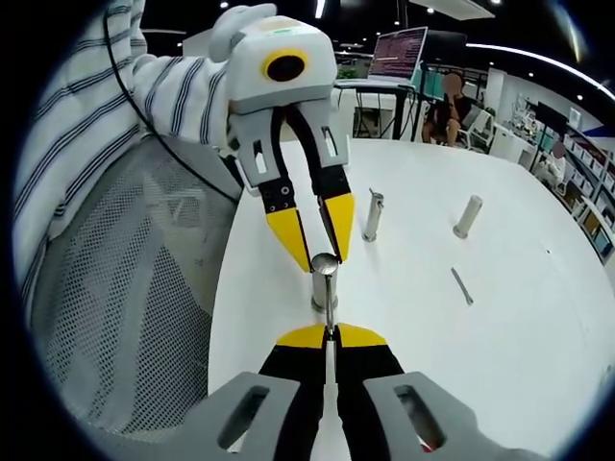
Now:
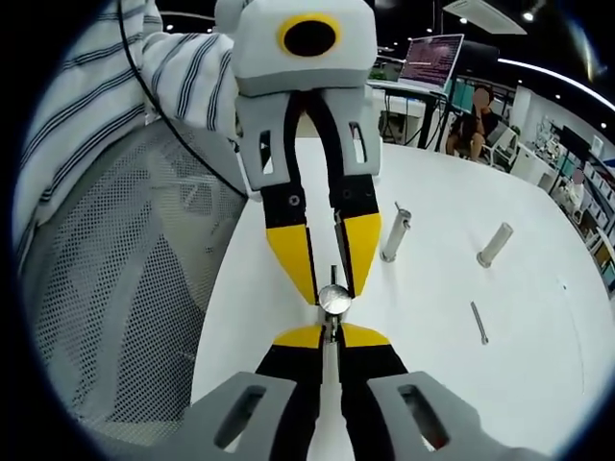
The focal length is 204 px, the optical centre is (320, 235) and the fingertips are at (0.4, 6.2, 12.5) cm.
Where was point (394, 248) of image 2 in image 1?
[373, 228]
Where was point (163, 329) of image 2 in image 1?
[175, 336]
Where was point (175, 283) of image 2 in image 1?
[181, 291]
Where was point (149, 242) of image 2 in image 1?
[153, 253]
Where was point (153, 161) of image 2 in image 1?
[151, 175]
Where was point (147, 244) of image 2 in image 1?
[151, 255]
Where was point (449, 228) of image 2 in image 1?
[423, 207]
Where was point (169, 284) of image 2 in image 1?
[175, 293]
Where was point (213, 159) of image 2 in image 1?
[204, 171]
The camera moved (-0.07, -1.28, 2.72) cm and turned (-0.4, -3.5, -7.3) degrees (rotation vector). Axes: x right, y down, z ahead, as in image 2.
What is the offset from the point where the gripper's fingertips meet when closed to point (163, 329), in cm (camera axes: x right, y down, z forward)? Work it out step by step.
In image 1: (175, 336)
Lens distortion: too large to triangulate
Depth ≈ 13.8 cm
Right of the camera ≈ -15.3 cm
Down from the camera ≈ 9.2 cm
Offset = (right, down, depth) − fingertips = (-15.3, 9.2, 13.8) − (0.4, 6.2, 12.5) = (-15.7, 3.0, 1.3) cm
Is that point where the fingertips would close? no
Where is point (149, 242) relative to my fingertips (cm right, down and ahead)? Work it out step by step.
In image 1: (153, 253)
Lens distortion: too large to triangulate
Depth ≈ 15.0 cm
Right of the camera ≈ -17.1 cm
Down from the camera ≈ 0.7 cm
Offset = (right, down, depth) − fingertips = (-17.1, 0.7, 15.0) − (0.4, 6.2, 12.5) = (-17.5, -5.5, 2.5) cm
Is that point where the fingertips would close? no
